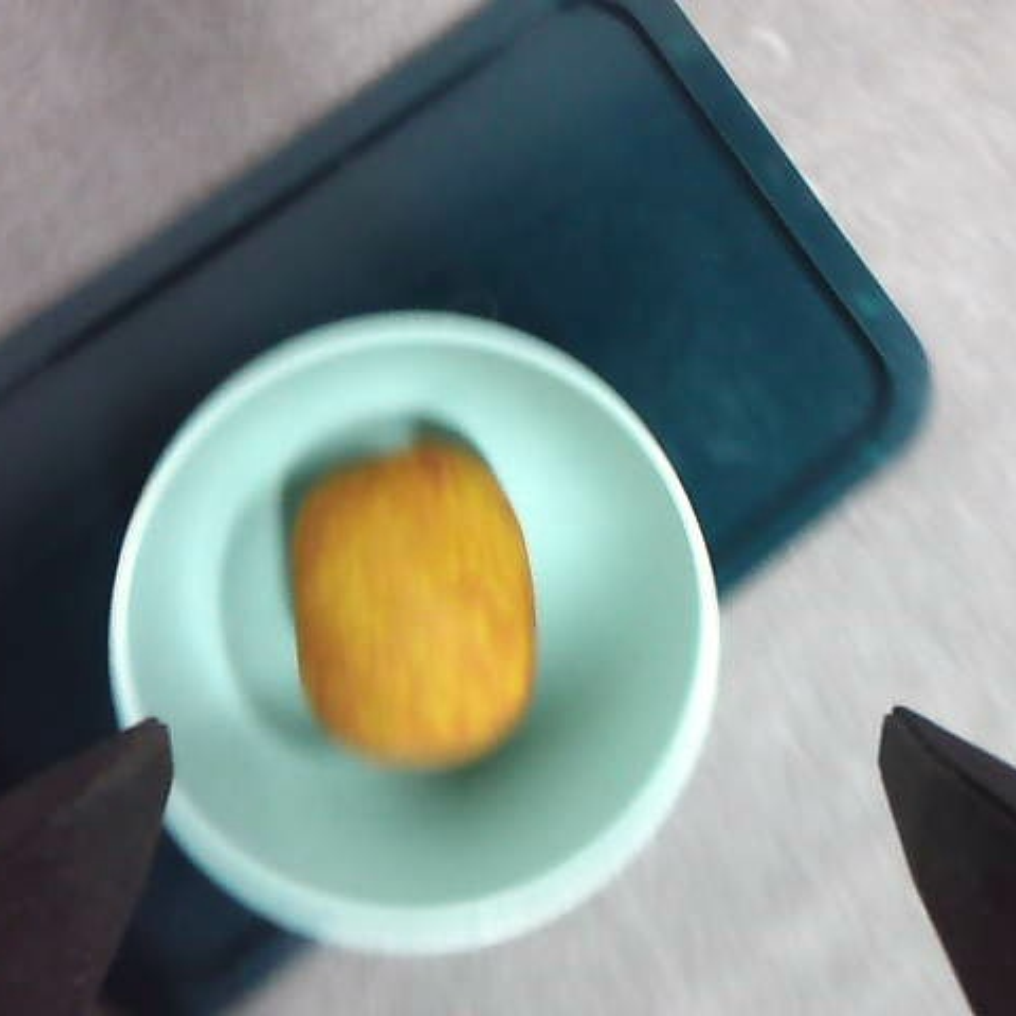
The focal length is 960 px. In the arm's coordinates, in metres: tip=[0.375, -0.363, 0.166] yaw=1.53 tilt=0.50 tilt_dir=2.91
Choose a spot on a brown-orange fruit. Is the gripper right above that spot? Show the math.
Brown-orange fruit: pixel (413, 600)
Going straight down, the gripper lands at: (495, 695)
Offset right in the picture ≈ -0.018 m
Offset up in the picture ≈ 0.020 m
Picture right, in the arm's axes = (cos(yaw), sin(yaw)) = (cos(1.53), sin(1.53)) = (0.041, 0.999)
Picture up, in the arm's axes = (-sin(yaw), cos(yaw)) = (-0.999, 0.041)
Move = offset right × picture right + offset up × picture up = -0.018 × (0.041, 0.999) + 0.020 × (-0.999, 0.041) = (-0.021, -0.017) m
New position = tip + move = (0.375, -0.363) + (-0.021, -0.017) = (0.354, -0.380) m
Length of the move = √((-0.021)² + (-0.017)²) = 0.027 m
Lined up (within 0.02 m)? 0.027 ≥ 0.02, so no
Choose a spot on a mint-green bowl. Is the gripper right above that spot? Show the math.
Mint-green bowl: pixel (667, 701)
Going straight down, the gripper lands at: (495, 695)
Offset right in the picture ≈ 0.038 m
Offset up in the picture ≈ -0.002 m
Picture right, in the arm's axes = (cos(yaw), sin(yaw)) = (cos(1.53), sin(1.53)) = (0.041, 0.999)
Picture up, in the arm's axes = (-sin(yaw), cos(yaw)) = (-0.999, 0.041)
Move = offset right × picture right + offset up × picture up = 0.038 × (0.041, 0.999) + (-0.002) × (-0.999, 0.041) = (0.004, 0.038) m
New position = tip + move = (0.375, -0.363) + (0.004, 0.038) = (0.379, -0.325) m
Length of the move = √(0.004² + 0.038²) = 0.038 m
Lined up (within 0.02 m)? 0.038 ≥ 0.02, so no
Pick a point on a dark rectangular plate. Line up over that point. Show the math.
Dark rectangular plate: pixel (684, 278)
Going straight down, the gripper lands at: (495, 695)
Offset right in the picture ≈ 0.055 m
Offset up in the picture ≈ 0.110 m
Picture right, in the arm's axes = (cos(yaw), sin(yaw)) = (cos(1.53), sin(1.53)) = (0.041, 0.999)
Picture up, in the arm's axes = (-sin(yaw), cos(yaw)) = (-0.999, 0.041)
Move = offset right × picture right + offset up × picture up = 0.055 × (0.041, 0.999) + 0.110 × (-0.999, 0.041) = (-0.108, 0.059) m
New position = tip + move = (0.375, -0.363) + (-0.108, 0.059) = (0.267, -0.304) m
Length of the move = √((-0.108)² + 0.059²) = 0.123 m
Lined up before the move (within 0.02 m)? 0.123 ≥ 0.02, so no
